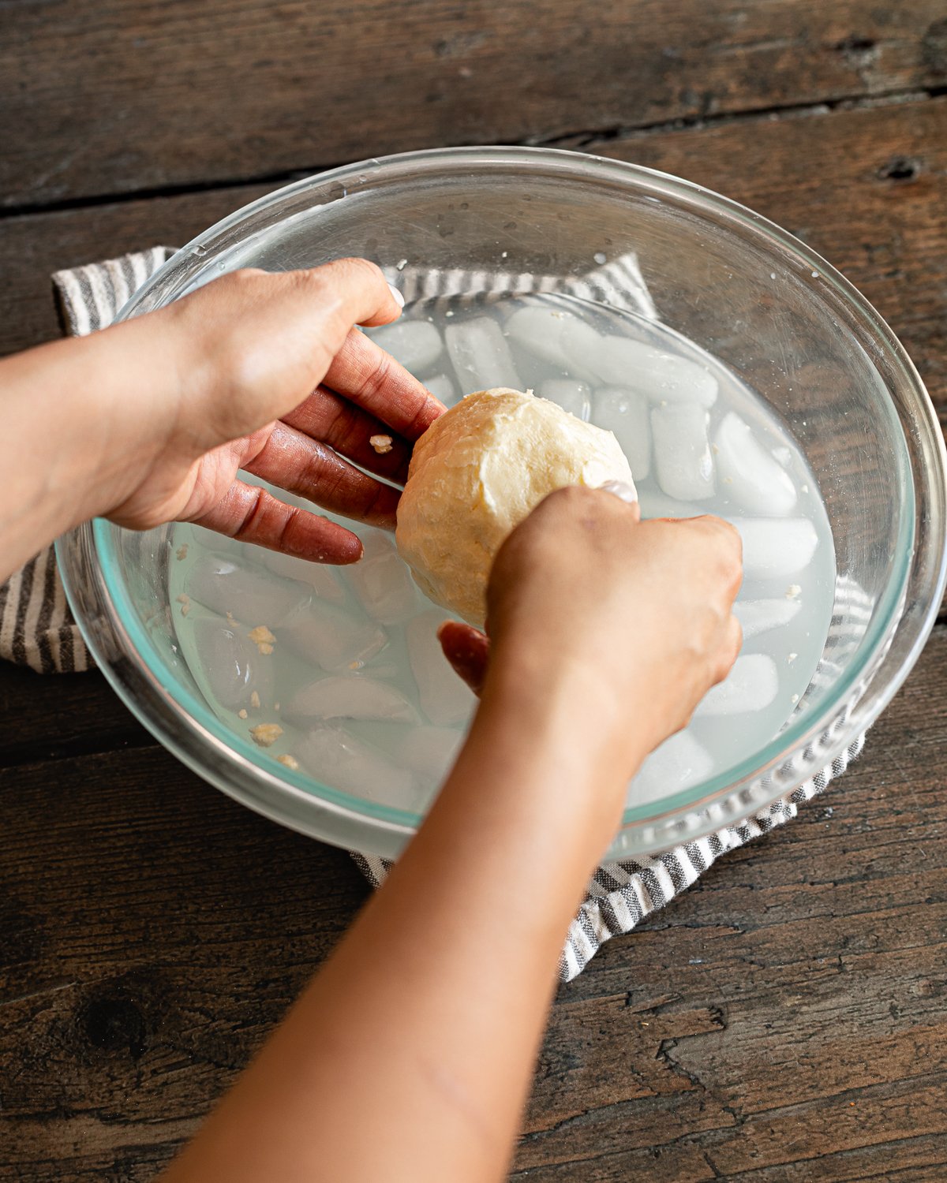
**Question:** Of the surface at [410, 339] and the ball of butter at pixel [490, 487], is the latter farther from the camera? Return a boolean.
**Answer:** False

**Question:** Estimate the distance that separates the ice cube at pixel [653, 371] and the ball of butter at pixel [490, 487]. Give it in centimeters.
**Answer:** 12.8 centimeters

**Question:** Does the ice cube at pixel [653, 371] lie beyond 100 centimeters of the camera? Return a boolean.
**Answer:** False

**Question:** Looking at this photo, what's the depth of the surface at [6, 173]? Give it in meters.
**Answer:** 0.627 meters

